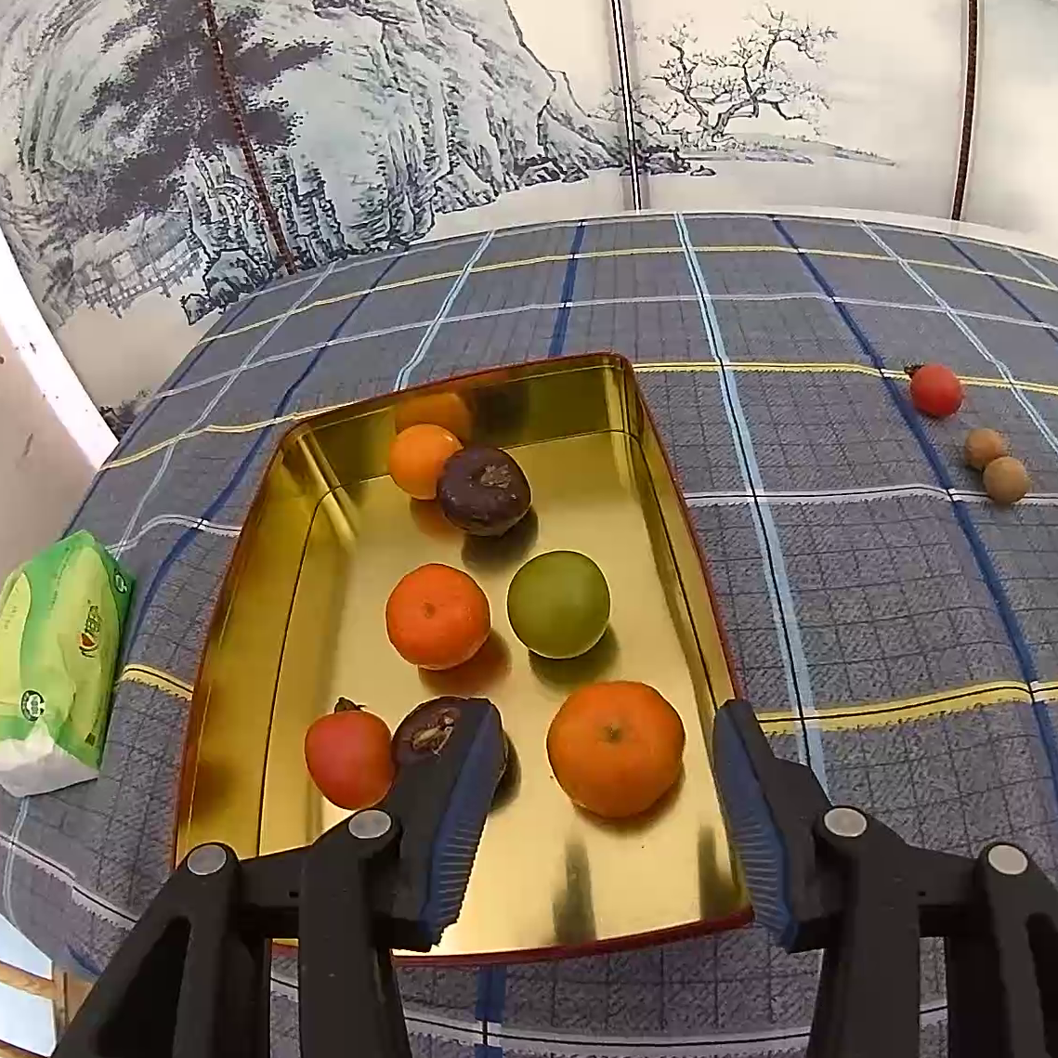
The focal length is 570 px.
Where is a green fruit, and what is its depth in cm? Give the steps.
Position in the image: (557, 593)
Edges: (558, 551), (558, 658)
Apparent size = 658 - 551 = 107 px
Physical size ~ 3.7 cm
Distance = focal length * physical size / apparent size = 570 * 3.7 / 107 = 19.7 cm
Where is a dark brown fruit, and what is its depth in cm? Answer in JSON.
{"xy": [480, 488], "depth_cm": 23.8}
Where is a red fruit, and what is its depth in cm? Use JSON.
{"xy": [934, 383], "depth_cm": 27.0}
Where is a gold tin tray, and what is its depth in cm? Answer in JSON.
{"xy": [563, 881], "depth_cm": 16.3}
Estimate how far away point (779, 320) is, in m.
0.361
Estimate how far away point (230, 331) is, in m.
0.504
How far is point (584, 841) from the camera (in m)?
0.171
